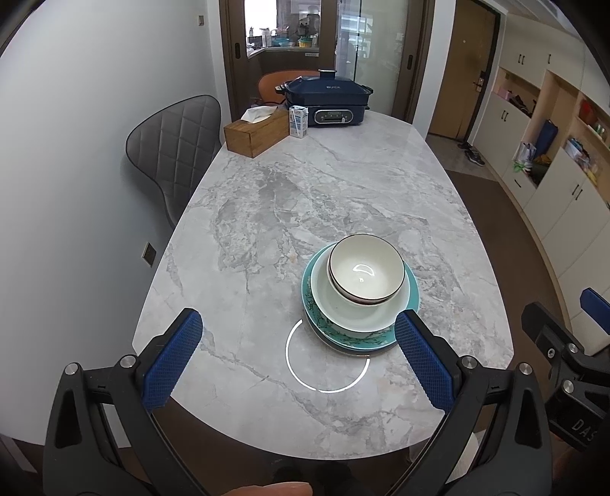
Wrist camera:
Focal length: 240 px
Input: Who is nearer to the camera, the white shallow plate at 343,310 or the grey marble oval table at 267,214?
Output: the white shallow plate
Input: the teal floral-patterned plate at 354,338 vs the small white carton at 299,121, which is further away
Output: the small white carton
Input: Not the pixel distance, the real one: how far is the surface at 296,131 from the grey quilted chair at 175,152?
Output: approximately 51.3 centimetres
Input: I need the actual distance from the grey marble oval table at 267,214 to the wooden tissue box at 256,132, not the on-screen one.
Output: approximately 29.9 centimetres
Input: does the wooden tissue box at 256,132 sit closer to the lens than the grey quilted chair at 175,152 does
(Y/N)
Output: Y
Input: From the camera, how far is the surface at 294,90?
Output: approximately 74.3 centimetres
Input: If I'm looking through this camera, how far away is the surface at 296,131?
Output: approximately 77.9 centimetres
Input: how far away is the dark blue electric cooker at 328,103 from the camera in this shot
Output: approximately 76.4 centimetres
